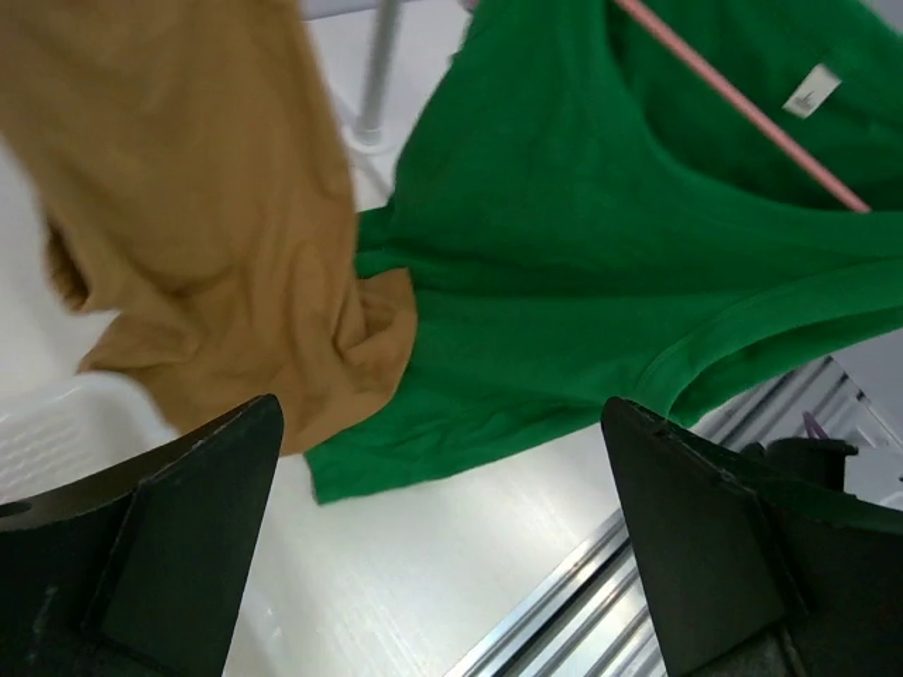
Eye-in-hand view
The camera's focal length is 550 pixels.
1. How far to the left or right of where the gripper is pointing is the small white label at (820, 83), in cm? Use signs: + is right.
15.8
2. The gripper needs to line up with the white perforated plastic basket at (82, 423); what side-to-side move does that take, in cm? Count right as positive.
-25.2
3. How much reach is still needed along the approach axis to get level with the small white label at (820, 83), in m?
0.155
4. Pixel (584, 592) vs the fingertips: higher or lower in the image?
lower
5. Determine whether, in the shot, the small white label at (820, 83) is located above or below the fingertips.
above
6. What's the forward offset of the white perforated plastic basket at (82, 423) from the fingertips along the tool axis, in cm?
11.5
